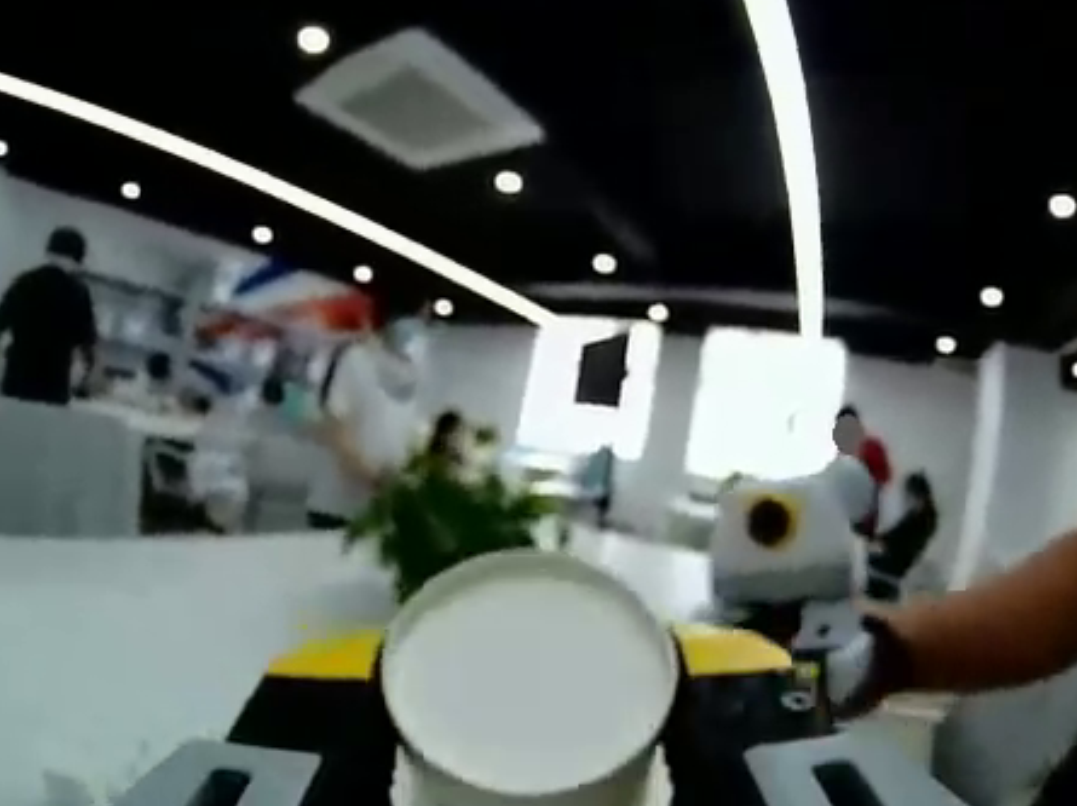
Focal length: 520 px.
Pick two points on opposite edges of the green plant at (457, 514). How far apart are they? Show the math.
True size ≈ 24.7 cm
Endpoints: (394, 578), (497, 475)
Size in pixels = √((497 − 394)² + (578 − 475)²) = 146 px
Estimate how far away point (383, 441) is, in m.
1.577
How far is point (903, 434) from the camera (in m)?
4.322
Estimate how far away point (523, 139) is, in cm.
225.8
